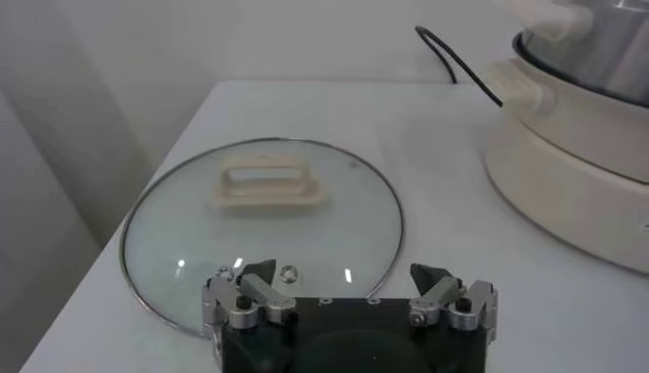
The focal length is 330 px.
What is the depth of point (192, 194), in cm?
36.9
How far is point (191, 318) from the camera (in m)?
0.257
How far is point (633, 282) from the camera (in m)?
0.296
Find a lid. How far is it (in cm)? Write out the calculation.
Location: (282, 200)
Opposite edges: (121, 260), (397, 198)
Apparent size = √((397 − 121)² + (260 − 198)²) = 283 px
True size ≈ 27.9 cm
Distance = focal length × true size ÷ apparent size = 330 × 27.9 ÷ 283 = 32.5 cm
